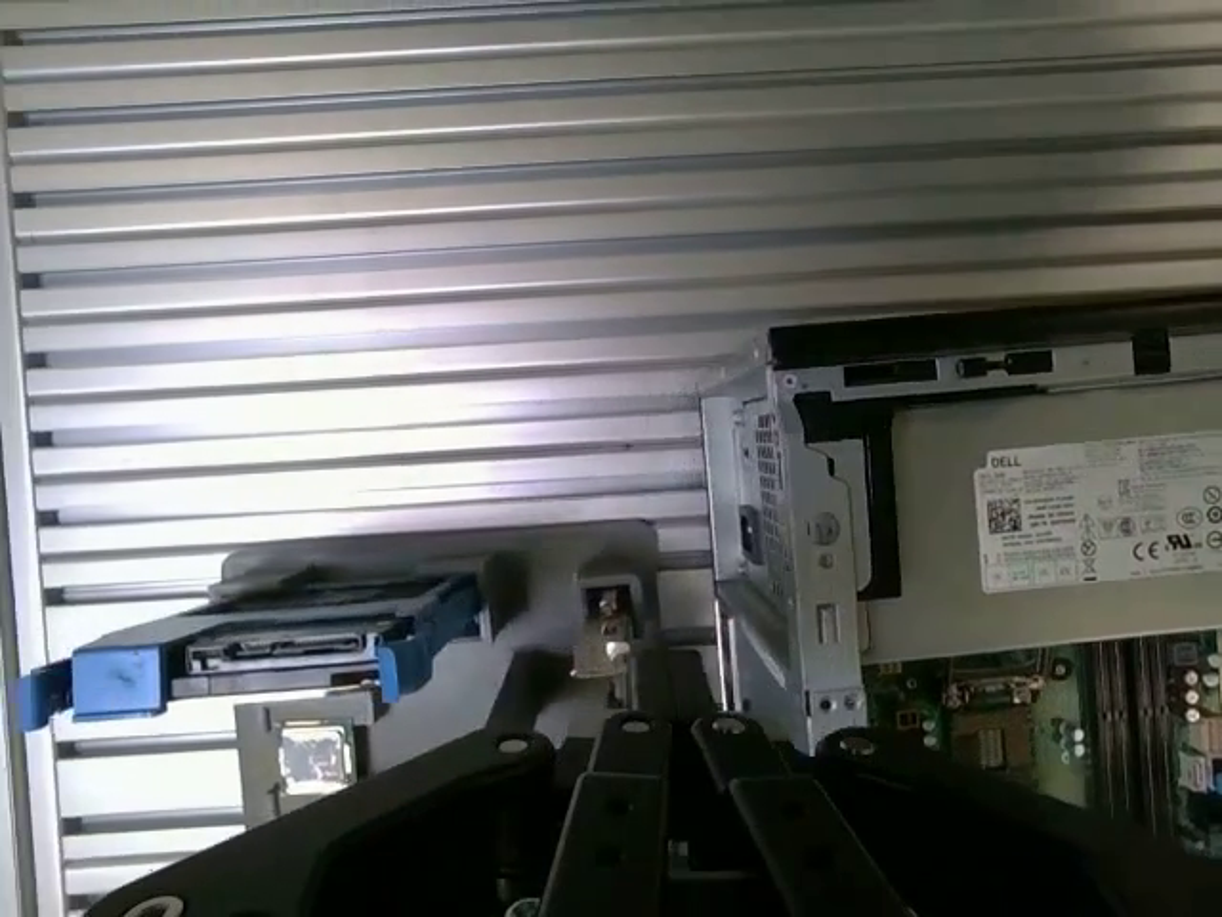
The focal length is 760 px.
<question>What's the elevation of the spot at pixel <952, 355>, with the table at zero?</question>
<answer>6.5 inches</answer>
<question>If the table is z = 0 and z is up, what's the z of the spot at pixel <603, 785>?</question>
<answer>11.1 inches</answer>
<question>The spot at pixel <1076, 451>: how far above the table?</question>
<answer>6.1 inches</answer>
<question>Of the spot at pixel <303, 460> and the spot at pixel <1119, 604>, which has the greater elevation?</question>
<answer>the spot at pixel <1119, 604></answer>
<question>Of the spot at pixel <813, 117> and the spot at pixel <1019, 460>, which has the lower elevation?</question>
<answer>the spot at pixel <813, 117></answer>
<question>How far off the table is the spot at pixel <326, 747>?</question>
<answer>0.7 inches</answer>
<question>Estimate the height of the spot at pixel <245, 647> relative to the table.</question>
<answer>5.9 inches</answer>
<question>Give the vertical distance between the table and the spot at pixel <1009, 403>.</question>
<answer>6.1 inches</answer>
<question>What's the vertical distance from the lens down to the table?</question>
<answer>14.9 inches</answer>
